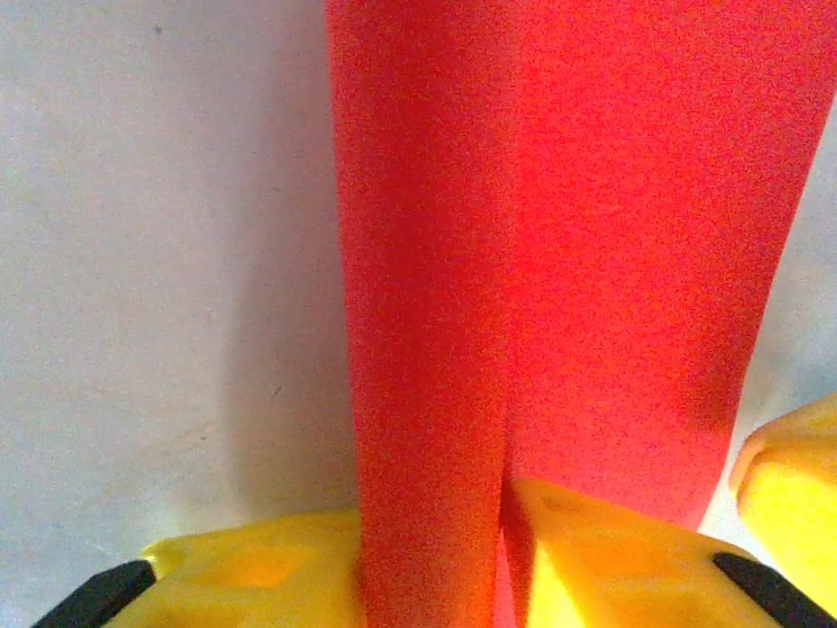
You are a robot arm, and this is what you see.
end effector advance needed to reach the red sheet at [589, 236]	10 millimetres
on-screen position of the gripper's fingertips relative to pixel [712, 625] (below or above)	Above
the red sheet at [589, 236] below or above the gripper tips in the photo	Above
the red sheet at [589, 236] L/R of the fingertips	Right
